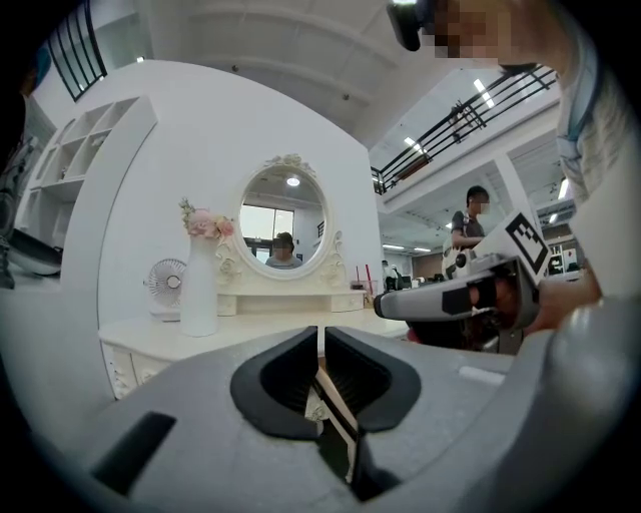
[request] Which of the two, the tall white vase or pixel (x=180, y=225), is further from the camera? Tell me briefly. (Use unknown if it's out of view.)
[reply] The more distant is pixel (x=180, y=225).
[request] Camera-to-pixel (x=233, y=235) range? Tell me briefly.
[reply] Maybe 61.0cm.
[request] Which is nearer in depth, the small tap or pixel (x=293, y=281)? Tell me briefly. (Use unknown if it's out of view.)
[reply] unknown
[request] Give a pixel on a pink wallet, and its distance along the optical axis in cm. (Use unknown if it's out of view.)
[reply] unknown
